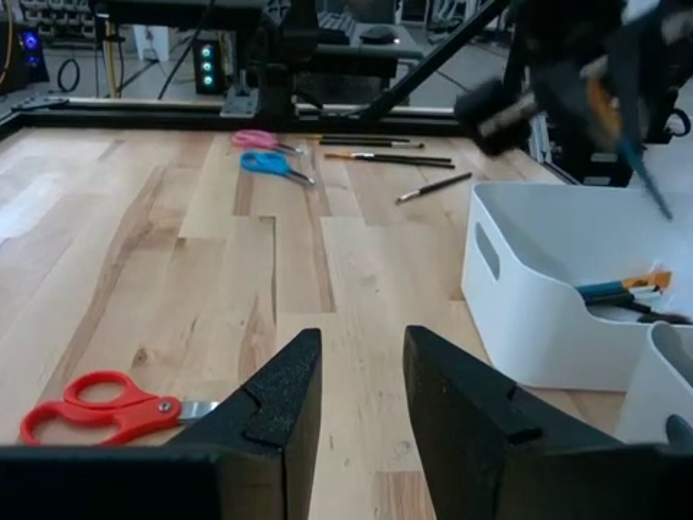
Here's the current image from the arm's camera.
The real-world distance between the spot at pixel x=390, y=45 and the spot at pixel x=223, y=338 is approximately 1.014 m.
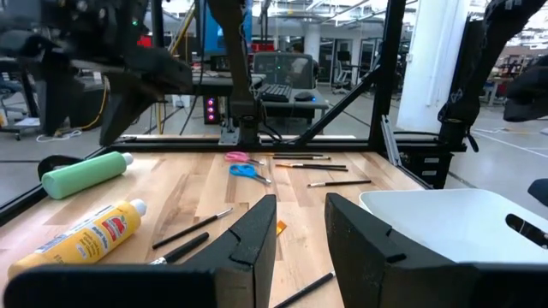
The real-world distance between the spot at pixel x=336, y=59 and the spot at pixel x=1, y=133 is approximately 4.752 m.
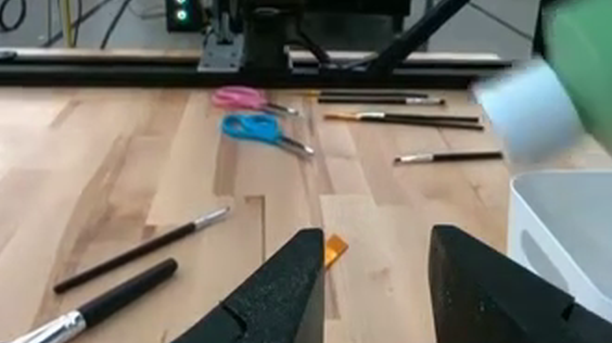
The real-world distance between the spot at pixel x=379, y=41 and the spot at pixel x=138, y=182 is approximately 0.791 m.
